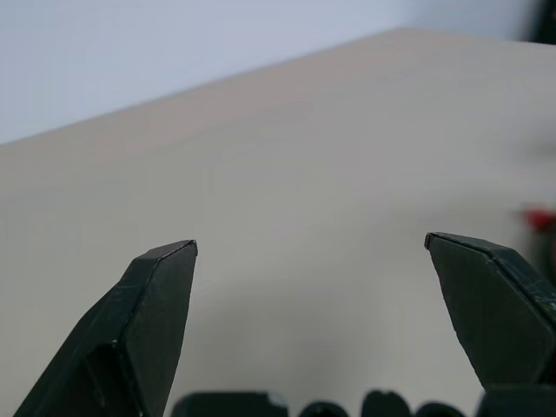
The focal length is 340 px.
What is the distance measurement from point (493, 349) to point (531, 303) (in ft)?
0.051

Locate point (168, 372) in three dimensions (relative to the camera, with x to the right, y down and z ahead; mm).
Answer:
(-25, 37, 76)

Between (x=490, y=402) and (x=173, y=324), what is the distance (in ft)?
0.212

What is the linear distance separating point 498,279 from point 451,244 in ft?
0.065

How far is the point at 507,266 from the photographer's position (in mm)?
72

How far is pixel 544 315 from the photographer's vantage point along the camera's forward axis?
62 millimetres

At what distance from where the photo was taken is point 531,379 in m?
0.063

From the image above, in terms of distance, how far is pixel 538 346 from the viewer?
0.063m

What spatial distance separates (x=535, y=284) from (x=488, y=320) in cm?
1.4

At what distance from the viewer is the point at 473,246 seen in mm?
82

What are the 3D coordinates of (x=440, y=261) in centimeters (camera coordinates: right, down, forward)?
(4.6, 1.5, 9.7)

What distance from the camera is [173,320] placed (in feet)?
0.268

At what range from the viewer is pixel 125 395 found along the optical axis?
6.2 cm

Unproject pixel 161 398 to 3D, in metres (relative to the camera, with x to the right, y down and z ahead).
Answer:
(-0.025, 0.040, 0.072)

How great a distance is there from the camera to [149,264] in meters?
0.076

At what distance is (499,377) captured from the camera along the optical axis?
0.070m
